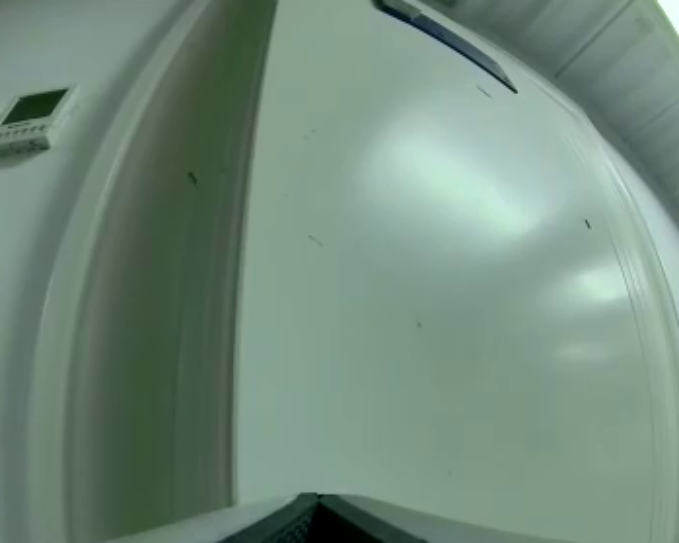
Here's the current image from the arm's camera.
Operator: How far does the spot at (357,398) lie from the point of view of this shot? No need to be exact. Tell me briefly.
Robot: Around 108 mm.
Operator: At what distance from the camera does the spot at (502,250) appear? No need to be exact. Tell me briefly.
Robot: The depth is 205 mm.
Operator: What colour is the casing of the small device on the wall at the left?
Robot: The casing is white.
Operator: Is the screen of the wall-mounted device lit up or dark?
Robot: Dark
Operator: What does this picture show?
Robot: A wide-angle view of a large, shiny pale panel that looks like a door, with a small device with a screen on the wall to its left and a panelled ceiling above.
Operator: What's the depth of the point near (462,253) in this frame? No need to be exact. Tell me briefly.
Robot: It's roughly 178 mm from the lens.
